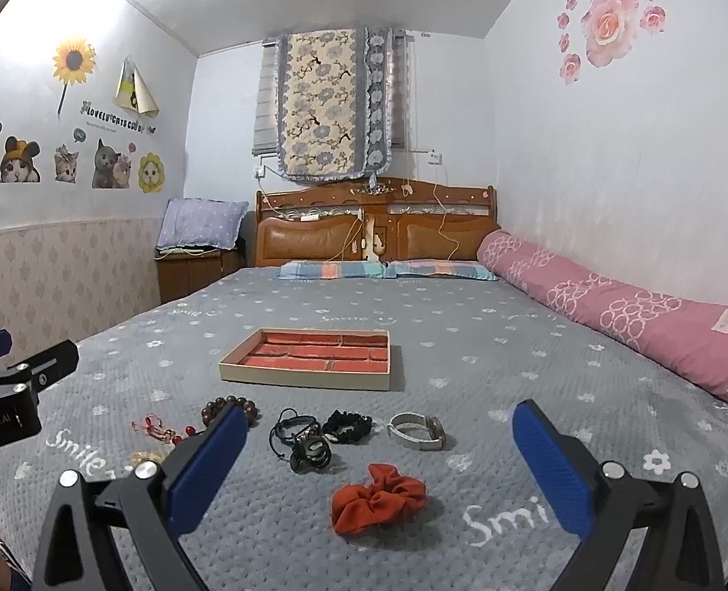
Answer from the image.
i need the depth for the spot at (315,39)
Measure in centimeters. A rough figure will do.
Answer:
199 cm.
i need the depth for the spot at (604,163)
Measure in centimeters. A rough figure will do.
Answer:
99 cm.
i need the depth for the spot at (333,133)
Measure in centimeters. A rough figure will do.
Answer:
218 cm.
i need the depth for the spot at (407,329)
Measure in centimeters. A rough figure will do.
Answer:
92 cm.
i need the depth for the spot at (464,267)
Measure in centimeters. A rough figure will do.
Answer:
186 cm.
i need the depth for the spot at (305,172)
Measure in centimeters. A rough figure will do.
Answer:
222 cm.
